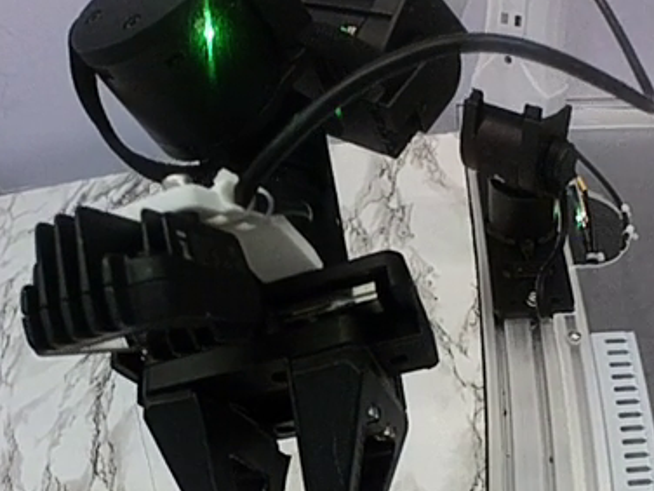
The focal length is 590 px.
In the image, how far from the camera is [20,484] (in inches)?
16.96

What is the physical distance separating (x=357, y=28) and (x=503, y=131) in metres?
0.224

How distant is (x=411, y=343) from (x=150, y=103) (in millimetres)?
112

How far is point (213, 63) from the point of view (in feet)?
0.558

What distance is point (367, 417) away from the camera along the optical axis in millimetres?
158

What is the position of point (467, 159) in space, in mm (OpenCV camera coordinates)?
(110, -68, 449)

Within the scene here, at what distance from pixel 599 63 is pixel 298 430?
0.627m

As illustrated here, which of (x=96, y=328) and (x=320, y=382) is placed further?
(x=320, y=382)

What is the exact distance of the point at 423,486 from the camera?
1.241 ft

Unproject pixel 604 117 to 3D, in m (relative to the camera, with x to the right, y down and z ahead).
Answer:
(0.319, -0.149, 0.617)

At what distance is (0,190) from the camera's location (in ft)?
2.786

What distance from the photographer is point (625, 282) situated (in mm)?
465

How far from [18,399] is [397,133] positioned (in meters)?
0.457

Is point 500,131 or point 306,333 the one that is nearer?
point 306,333

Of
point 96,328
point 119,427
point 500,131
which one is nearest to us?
point 96,328

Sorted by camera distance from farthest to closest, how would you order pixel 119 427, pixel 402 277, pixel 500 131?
pixel 119 427 > pixel 500 131 > pixel 402 277

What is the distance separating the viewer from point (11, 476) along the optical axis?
17.27 inches

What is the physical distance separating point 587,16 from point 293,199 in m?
0.541

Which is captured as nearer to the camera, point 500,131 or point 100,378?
point 500,131

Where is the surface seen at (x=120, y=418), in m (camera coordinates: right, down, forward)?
(-0.175, 0.147, 0.465)

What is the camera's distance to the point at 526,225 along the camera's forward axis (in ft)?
1.585

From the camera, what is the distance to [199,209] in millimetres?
123

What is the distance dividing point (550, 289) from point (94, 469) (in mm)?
407
